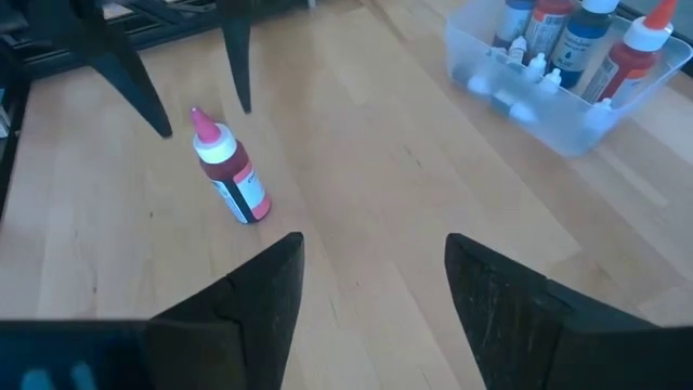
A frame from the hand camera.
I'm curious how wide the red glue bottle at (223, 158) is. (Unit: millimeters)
32mm

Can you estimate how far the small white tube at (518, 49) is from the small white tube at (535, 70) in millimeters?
95mm

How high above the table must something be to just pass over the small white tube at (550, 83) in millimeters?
67mm

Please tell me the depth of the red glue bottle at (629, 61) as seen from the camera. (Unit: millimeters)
286mm

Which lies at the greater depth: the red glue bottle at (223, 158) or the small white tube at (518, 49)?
the small white tube

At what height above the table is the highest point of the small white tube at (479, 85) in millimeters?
28mm

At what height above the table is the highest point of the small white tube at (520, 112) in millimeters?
25mm

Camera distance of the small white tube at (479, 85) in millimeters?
362mm

